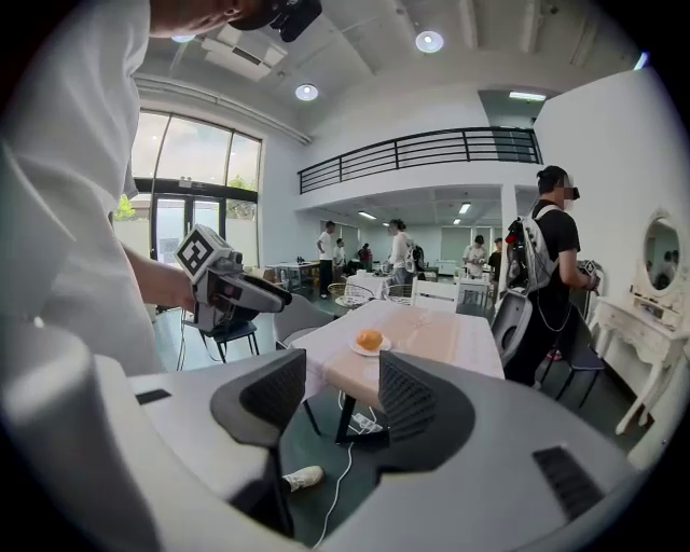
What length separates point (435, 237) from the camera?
6.189 metres

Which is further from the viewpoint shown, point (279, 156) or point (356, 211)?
point (356, 211)

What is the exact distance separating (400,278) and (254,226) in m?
4.141

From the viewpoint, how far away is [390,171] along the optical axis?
129.72 inches

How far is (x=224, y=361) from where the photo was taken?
1.086m

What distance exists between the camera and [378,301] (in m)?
1.077

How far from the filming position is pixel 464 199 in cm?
360.2

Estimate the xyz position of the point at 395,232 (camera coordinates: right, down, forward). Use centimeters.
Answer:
(73.9, -59.1, 229.2)

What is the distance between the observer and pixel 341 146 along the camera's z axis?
3.996 metres

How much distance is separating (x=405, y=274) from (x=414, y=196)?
2914mm

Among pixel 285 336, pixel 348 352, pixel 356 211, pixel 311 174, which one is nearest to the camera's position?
pixel 348 352

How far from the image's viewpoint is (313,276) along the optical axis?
4.387m

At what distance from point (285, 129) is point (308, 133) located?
3.376 feet

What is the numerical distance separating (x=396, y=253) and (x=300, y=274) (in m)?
2.207

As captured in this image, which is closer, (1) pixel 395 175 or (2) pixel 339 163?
(1) pixel 395 175

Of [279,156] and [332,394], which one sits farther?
[279,156]

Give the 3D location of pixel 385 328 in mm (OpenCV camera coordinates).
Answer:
(183, 251, 701)

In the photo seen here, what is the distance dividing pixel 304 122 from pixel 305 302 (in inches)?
264.23

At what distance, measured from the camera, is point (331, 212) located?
619.0 centimetres

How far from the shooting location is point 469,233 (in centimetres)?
574.3

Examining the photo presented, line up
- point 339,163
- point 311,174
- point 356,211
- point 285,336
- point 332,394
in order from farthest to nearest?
point 356,211, point 311,174, point 339,163, point 332,394, point 285,336

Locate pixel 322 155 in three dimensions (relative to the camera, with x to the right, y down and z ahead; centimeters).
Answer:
(-67.3, -362.0, 439.5)

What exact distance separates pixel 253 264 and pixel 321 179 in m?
3.236
